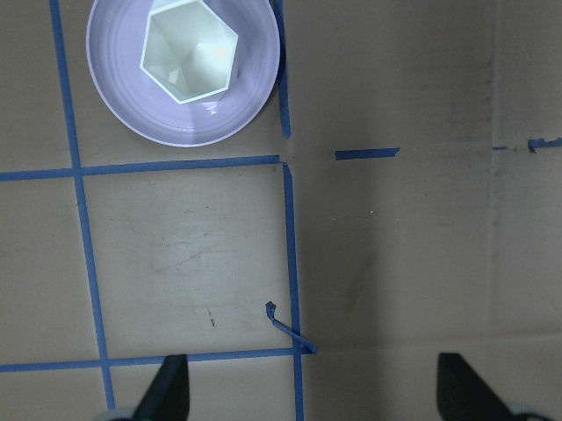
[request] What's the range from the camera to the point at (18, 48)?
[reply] 441 mm
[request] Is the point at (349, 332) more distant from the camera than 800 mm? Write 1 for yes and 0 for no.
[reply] 0
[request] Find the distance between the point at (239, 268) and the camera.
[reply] 490 mm
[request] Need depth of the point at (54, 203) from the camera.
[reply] 472 mm
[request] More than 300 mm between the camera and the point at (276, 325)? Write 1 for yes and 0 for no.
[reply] 1
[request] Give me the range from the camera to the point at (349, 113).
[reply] 459 mm
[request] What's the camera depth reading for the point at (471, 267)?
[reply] 495 mm
